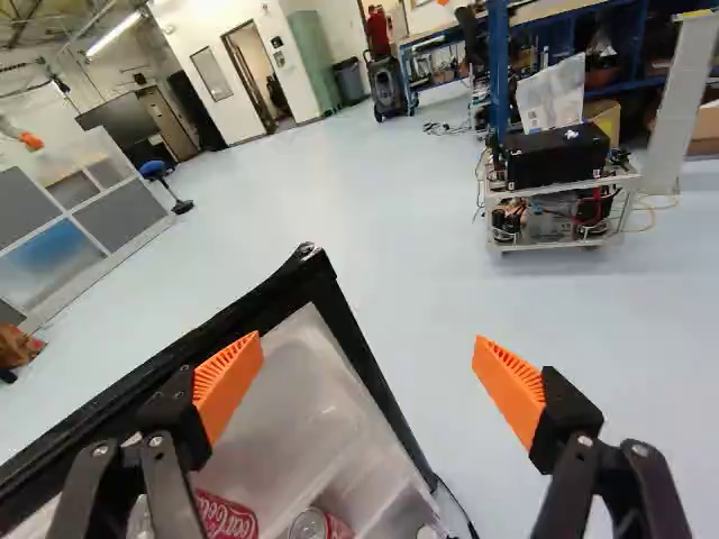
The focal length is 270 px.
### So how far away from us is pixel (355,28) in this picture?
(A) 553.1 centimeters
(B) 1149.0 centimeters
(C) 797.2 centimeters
A

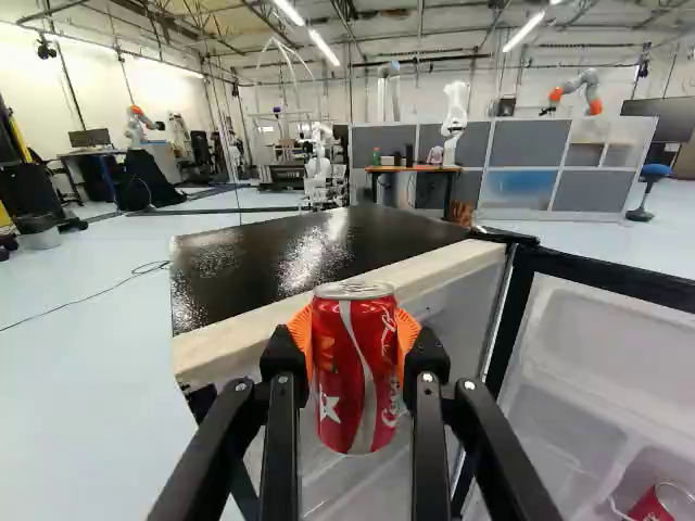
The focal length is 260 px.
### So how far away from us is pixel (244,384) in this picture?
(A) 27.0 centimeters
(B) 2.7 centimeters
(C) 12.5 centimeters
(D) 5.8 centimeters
C

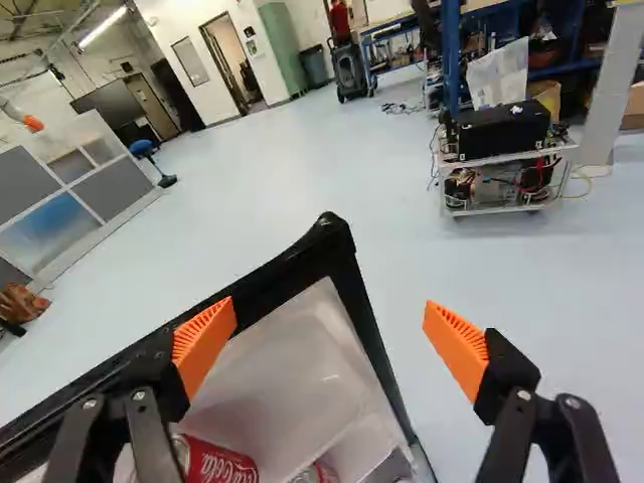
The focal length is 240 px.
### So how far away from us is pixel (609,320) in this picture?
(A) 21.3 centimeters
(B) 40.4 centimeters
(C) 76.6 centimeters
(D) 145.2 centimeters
C

